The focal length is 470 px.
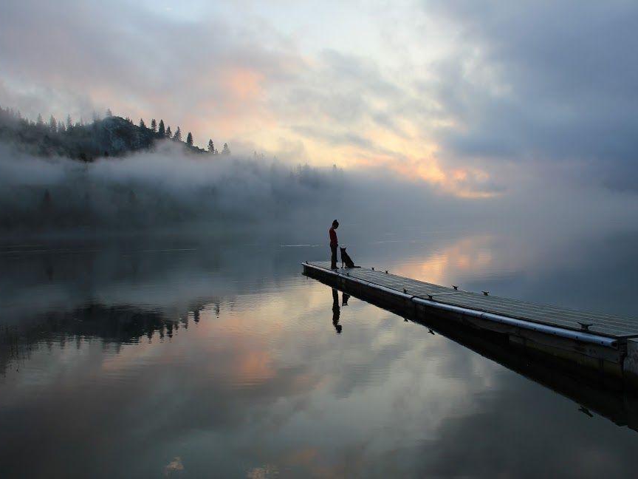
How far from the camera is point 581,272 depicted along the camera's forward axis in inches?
1390

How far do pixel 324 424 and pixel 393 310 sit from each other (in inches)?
469

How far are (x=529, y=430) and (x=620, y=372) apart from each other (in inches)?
133

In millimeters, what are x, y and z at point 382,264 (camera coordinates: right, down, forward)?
(5980, 2364, 44423)

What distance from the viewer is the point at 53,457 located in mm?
7778

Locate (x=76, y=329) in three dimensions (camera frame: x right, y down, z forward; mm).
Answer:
(-9036, 3348, 17290)

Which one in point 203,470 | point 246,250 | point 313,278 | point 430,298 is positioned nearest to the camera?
point 203,470

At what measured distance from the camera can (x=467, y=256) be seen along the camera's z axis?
50019 mm

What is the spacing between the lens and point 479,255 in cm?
5107

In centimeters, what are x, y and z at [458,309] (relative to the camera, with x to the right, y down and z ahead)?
(484, 244, 1634)

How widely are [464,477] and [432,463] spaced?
592mm

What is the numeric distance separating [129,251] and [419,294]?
54018 mm

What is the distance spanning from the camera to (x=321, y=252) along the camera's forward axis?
62227 mm

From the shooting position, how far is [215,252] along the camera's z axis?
2456 inches

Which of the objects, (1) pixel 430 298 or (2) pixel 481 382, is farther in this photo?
(1) pixel 430 298

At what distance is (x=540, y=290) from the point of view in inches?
1074

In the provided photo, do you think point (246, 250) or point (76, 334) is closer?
point (76, 334)

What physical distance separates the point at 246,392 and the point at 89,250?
67995 millimetres

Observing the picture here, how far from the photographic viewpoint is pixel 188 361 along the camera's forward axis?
1314 centimetres

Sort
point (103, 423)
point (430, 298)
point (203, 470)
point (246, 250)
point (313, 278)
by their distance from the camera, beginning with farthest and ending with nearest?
point (246, 250) → point (313, 278) → point (430, 298) → point (103, 423) → point (203, 470)

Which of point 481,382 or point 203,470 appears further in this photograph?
point 481,382

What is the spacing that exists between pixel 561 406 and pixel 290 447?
595 centimetres

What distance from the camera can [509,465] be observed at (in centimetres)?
744
